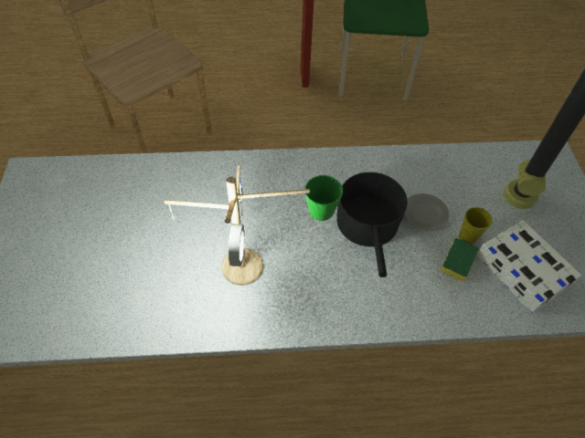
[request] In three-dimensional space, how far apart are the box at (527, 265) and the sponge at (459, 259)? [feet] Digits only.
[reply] 0.6
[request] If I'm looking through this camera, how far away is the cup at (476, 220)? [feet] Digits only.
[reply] 4.9
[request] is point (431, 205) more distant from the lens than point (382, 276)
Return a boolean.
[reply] true
